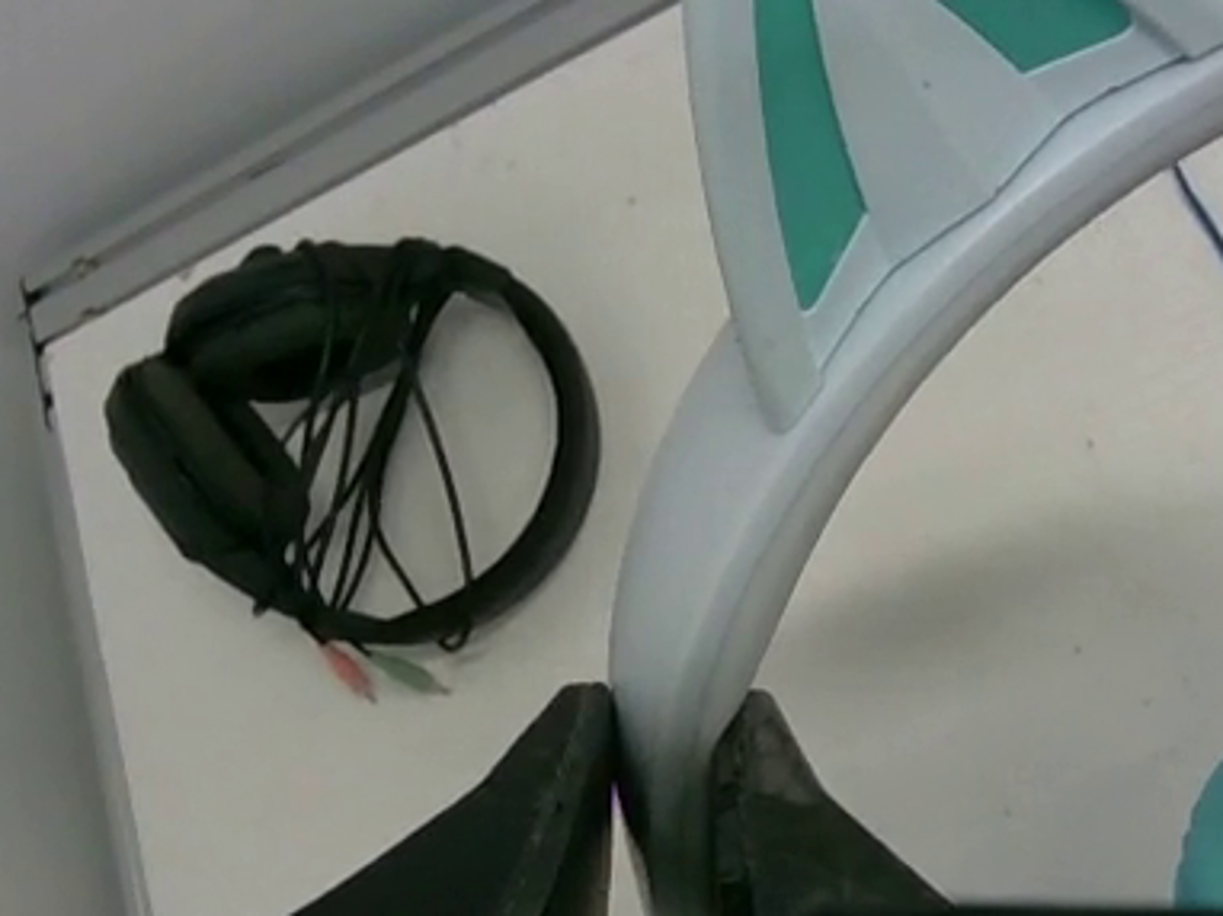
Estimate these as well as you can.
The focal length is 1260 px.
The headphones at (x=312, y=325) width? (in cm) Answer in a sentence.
It measures about 17.2 cm.
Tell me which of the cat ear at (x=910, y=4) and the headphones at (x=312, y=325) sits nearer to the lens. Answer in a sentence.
The cat ear is closer to the camera.
